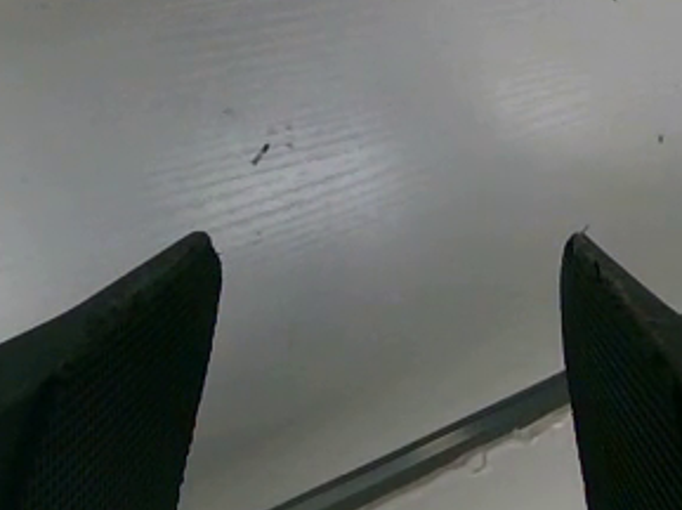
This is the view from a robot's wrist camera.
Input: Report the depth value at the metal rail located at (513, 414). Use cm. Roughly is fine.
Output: approx. 33 centimetres
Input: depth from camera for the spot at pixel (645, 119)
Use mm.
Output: approx. 319 millimetres
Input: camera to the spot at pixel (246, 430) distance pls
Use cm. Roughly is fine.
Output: approx. 29 centimetres
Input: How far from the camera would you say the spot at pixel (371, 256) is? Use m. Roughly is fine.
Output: approx. 0.29 metres
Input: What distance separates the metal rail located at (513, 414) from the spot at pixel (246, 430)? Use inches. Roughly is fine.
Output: approx. 4 inches
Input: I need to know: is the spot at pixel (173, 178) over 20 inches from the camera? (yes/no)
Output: no
